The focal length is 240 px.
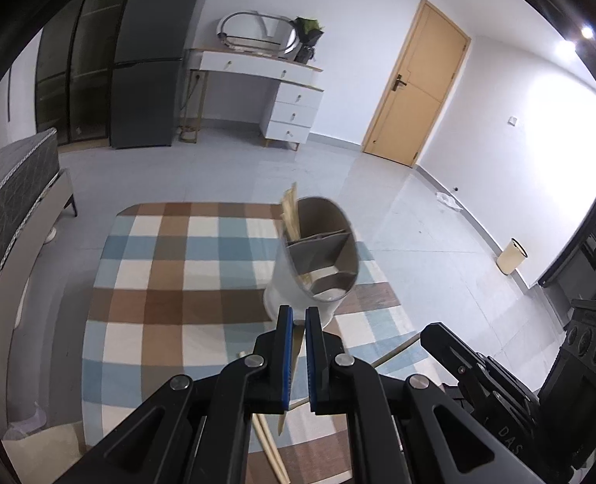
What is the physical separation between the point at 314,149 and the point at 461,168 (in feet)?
5.623

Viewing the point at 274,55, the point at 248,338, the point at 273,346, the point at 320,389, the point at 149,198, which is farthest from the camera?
the point at 274,55

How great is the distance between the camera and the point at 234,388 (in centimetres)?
6.0

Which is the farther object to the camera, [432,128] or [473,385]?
[432,128]

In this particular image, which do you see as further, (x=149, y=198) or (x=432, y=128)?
(x=432, y=128)

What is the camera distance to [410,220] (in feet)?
5.181

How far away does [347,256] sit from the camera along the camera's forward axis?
334 millimetres

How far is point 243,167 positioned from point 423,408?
151.9 cm

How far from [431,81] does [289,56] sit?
65.51 inches

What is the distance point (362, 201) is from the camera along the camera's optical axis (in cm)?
154.0

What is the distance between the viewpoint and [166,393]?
0.054 meters

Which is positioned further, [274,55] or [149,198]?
[274,55]

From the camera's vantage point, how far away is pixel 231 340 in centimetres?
30.8

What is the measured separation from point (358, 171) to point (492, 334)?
1.619 meters

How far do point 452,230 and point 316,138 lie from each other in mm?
1537

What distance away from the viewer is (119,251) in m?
0.347

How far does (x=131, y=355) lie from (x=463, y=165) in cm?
303.1

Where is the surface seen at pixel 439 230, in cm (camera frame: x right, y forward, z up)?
(109.9, 163.6, 10.1)

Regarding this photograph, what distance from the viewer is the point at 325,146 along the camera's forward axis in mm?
2218

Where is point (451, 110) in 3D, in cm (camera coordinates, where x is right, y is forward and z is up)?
(186.5, 215.9, 164.4)

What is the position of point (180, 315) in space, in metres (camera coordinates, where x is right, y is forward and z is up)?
(-0.172, 0.309, -0.106)

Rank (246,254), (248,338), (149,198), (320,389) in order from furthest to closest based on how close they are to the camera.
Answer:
(149,198), (246,254), (248,338), (320,389)

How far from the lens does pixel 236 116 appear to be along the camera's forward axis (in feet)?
6.157
